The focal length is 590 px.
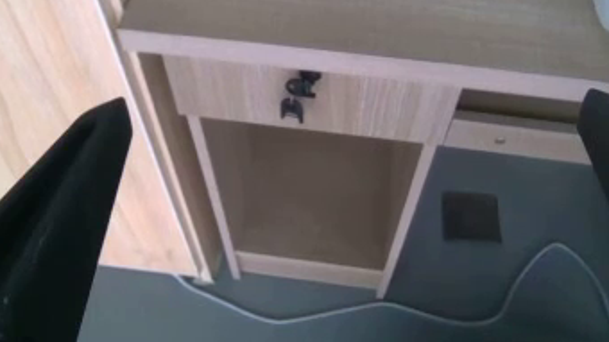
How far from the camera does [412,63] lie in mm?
505

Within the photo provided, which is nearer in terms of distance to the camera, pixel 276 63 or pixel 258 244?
pixel 276 63

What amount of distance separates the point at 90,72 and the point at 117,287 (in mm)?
654

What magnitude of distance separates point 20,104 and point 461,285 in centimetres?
83.6

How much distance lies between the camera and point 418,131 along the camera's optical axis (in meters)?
0.618

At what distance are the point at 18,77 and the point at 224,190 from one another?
350mm

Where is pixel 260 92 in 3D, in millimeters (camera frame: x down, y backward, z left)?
(-77, -584, 44)

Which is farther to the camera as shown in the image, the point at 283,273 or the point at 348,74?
the point at 283,273

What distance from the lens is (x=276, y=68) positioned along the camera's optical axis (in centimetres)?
54.7

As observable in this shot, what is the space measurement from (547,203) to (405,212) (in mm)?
552

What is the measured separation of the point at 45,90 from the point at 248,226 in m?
0.503

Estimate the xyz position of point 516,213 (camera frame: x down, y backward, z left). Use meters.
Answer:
(0.088, -1.223, -0.429)

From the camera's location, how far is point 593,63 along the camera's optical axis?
510 mm

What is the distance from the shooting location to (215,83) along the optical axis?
1.927 feet

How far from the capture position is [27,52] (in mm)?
569

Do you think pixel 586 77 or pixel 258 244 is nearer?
pixel 586 77

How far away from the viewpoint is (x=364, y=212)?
1077 mm

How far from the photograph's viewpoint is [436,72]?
51.1cm

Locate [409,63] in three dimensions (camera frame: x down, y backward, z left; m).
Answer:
(-0.091, -0.506, -0.088)

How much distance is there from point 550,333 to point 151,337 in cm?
72.1

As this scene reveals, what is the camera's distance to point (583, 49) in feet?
1.702

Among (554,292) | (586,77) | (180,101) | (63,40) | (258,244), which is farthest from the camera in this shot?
(554,292)

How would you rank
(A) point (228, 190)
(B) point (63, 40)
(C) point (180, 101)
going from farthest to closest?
1. (A) point (228, 190)
2. (C) point (180, 101)
3. (B) point (63, 40)
